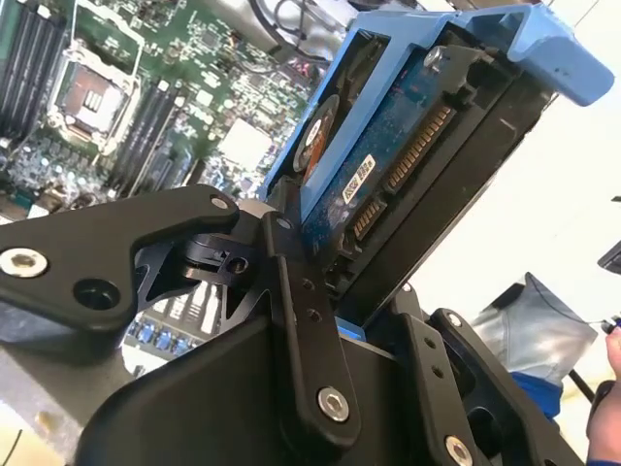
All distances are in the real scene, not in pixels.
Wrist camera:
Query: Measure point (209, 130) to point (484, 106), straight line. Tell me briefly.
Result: Roughly 383 mm in a straight line.
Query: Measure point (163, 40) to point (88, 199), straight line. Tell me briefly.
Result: Roughly 214 mm in a straight line.
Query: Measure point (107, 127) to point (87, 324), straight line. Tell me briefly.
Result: Roughly 429 mm in a straight line.
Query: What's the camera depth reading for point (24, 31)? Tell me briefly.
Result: Depth: 376 mm.
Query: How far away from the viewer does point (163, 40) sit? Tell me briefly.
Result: The camera is 384 mm from point (163, 40).
